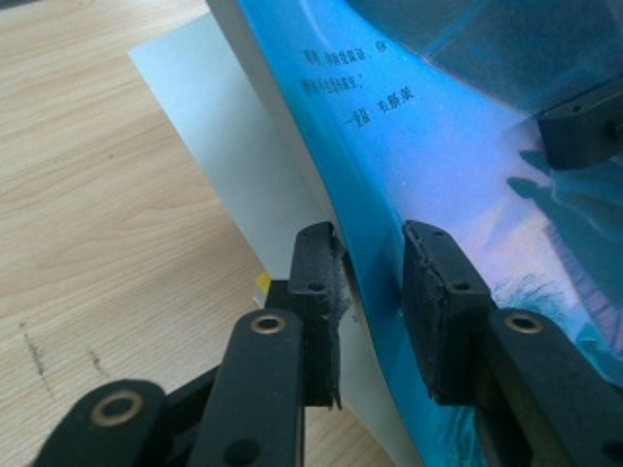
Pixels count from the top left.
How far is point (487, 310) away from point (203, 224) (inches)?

7.8

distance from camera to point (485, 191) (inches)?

5.9

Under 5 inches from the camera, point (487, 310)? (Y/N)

Y

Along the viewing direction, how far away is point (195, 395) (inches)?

2.6

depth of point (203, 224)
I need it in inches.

9.7

